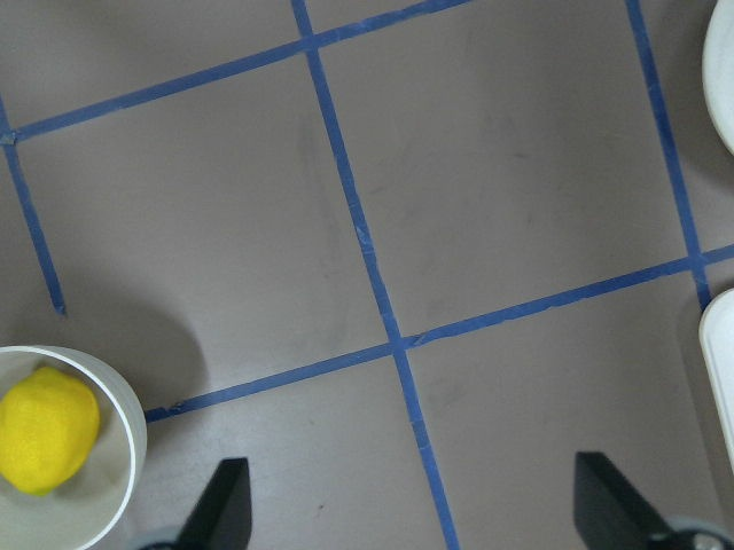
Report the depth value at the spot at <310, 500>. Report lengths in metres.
0.429 m
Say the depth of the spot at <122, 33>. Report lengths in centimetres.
39.7 cm
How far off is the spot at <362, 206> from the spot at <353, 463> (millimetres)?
204 mm
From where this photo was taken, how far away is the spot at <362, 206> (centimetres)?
40.7 cm
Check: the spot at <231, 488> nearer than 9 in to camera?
Yes
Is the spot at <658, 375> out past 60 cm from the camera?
No
